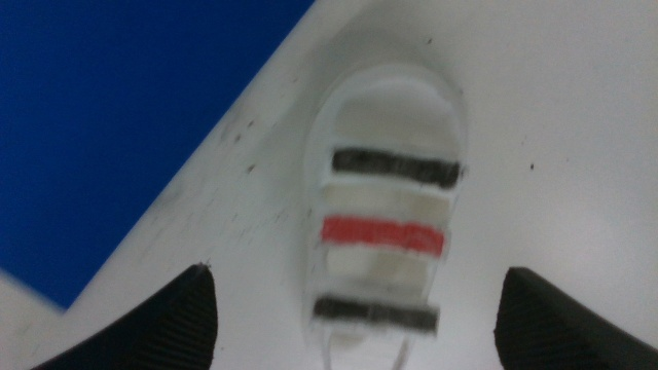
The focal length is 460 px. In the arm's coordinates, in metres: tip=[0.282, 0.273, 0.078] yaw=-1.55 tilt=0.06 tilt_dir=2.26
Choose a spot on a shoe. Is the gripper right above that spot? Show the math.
Shoe: at (382, 220)
Where the gripper would land: (355, 245)
Error right in the picture ≈ 0.008 m
Error up in the picture ≈ 0.007 m
Picture right, in the arm's axes = (cos(yaw), sin(yaw)) = (cos(-1.55), sin(-1.55)) = (0.021, -1.000)
Picture up, in the arm's axes = (-sin(yaw), cos(yaw)) = (1.000, 0.021)
Move = error right · picture right + error up · picture up = 0.008 · (0.021, -1.000) + 0.007 · (1.000, 0.021) = (0.007, -0.008) m
Target = tip + move = (0.282, 0.273) + (0.007, -0.008) = (0.289, 0.265) m
Distance to move = √(0.007² + (-0.008)²) = 0.011 m
Lined up (within 0.02 m)? 0.011 < 0.02, so yes
